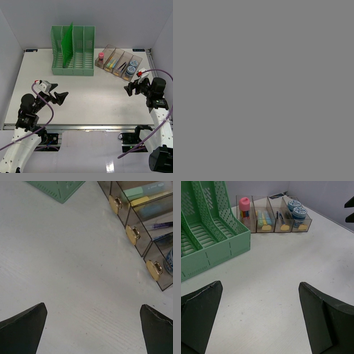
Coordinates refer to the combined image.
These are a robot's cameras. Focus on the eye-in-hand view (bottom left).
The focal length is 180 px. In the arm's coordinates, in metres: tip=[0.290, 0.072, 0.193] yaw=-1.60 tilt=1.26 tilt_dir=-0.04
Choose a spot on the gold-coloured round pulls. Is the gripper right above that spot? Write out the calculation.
Gold-coloured round pulls: pixel (132, 233)
Spot straight below the gripper: (91, 333)
Gap right in the image: about 0.070 m
Gap up in the image: about 0.176 m
Image right, in the arm's axes = (cos(yaw), sin(yaw)) = (cos(-1.60), sin(-1.60)) = (-0.029, -1.000)
Image up, in the arm's axes = (-sin(yaw), cos(yaw)) = (1.000, -0.029)
Move = gap right * image right + gap up * image up = 0.070 * (-0.029, -1.000) + 0.176 * (1.000, -0.029) = (0.174, -0.075) m
Goal = tip + move = (0.290, 0.072) + (0.174, -0.075) = (0.464, -0.003) m
Length of the move = sqrt(0.174^2 + (-0.075)^2) = 0.189 m
Lined up (within 0.02 m)? 0.189 >= 0.02, so no
